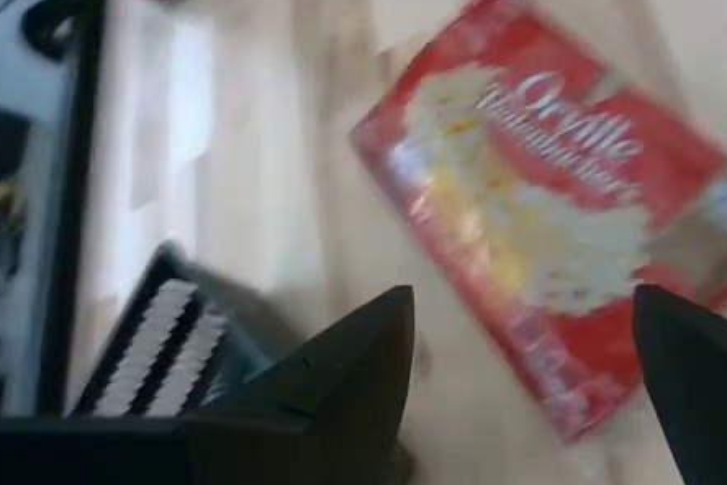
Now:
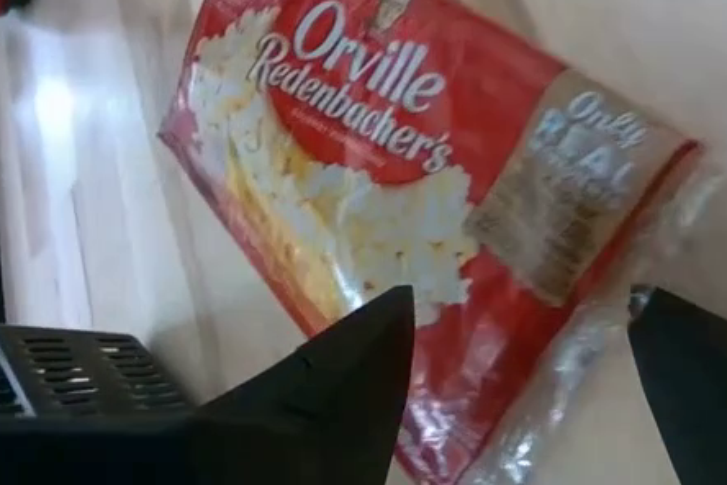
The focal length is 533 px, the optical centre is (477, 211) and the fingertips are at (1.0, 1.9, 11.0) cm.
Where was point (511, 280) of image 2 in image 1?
[672, 285]
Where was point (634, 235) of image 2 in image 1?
out of view
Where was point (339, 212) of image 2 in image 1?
[537, 220]
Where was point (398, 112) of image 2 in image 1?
[600, 160]
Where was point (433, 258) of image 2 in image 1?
[610, 263]
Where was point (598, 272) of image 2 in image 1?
out of view
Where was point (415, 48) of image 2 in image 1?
[619, 121]
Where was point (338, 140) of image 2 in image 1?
[545, 169]
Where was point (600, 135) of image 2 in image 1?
out of view
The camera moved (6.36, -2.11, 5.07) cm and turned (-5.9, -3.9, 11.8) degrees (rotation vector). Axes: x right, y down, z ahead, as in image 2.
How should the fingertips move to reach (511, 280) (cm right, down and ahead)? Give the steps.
In image 1: (672, 285)
Lens distortion: small
Corrected for the turn = (672, 285) rotated by (5.9, 3.9, -11.8) degrees = (719, 185)
Shift in x = 719 - 511 = 208 px
Pixels from centre = 719 - 477 = 242 px
Depth = (focal length * move right - pixels from centre * move ahead) / shift = (533 * 6.36 - 242 * 5.07) / 208 = (3389.88 - 1226.94) / 208 = 2162.94 / 208 = 10.4 cm
Right of the camera = (x - centre x) * depth / focal length = (511 - 477) * 10.4 / 533 = 0.7 cm
Down from the camera = (y - centre y) * depth / focal length = (280 - 211) * 10.4 / 533 = 1.3 cm
From the fingertips = (right, down, depth) - fingertips = (0.7, 1.3, 10.4) - (1.0, 1.9, 11.0) = (-0.3, -0.6, -0.6) cm
Would the fingertips close on that exact spot? yes
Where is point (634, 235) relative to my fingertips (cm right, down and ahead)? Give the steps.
In image 1: out of view, so can't triangulate
Estimated depth ~ 10.0 cm
Right of the camera = (x - centre x) * depth / focal length = (634 - 477) * 10.0 / 533 = 2.9 cm
Down from the camera = (y - centre y) * depth / focal length = (235 - 211) * 10.0 / 533 = 0.5 cm
From the fingertips = (right, down, depth) - fingertips = (2.9, 0.5, 10.0) - (1.0, 1.9, 11.0) = (1.9, -1.4, -1.0) cm
Would the fingertips close on that exact spot? maybe
